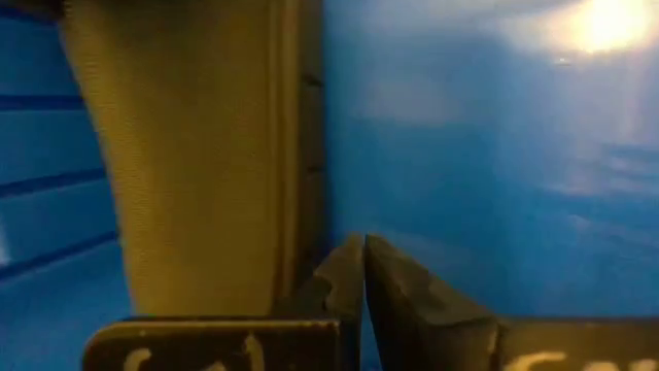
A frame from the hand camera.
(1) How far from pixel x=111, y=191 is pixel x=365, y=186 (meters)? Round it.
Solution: 0.10m
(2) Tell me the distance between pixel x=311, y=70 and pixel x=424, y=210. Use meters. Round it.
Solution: 0.06m
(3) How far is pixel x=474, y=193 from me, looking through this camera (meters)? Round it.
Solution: 0.10m
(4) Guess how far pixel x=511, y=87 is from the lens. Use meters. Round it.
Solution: 0.09m
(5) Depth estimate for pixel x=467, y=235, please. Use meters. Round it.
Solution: 0.11m
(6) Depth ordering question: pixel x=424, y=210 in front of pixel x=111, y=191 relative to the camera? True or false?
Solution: true
